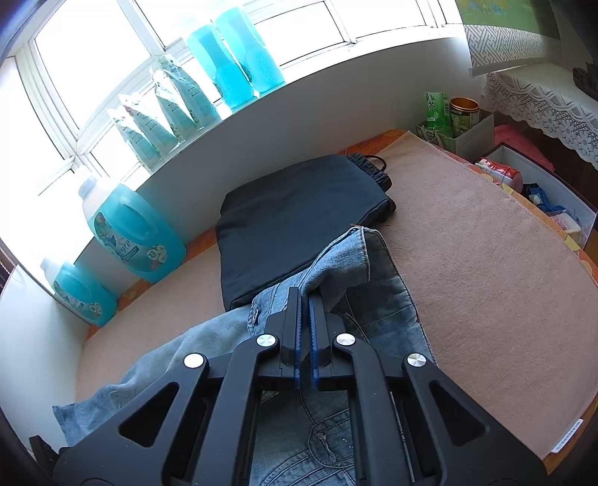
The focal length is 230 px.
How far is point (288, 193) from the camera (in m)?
0.357
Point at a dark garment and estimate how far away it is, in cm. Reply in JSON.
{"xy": [279, 220], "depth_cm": 32.9}
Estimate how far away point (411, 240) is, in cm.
24.9
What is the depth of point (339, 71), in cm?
35.6
